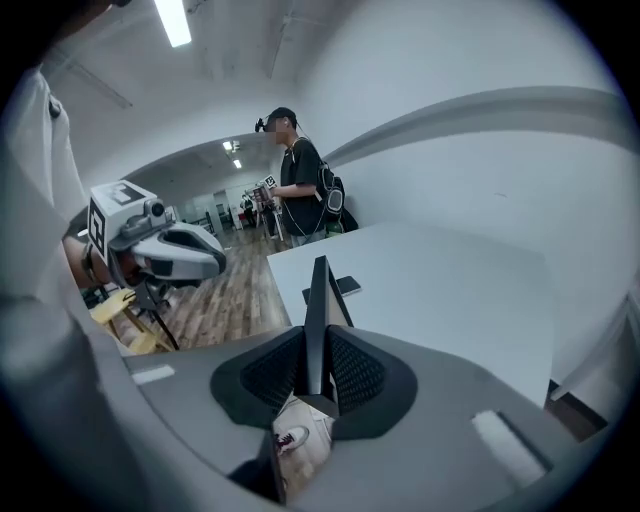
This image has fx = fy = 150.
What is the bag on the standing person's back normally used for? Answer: It is used for carrying belongings on the back.
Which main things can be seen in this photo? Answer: White table, phone, person with backpack, yellow stool, hand-held gripper
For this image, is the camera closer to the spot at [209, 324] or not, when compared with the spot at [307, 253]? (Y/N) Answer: N
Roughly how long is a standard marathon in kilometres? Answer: About 42 kilometres
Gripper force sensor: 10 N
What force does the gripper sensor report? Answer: The gripper sensor reports a force of 10 N.
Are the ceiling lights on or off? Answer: On
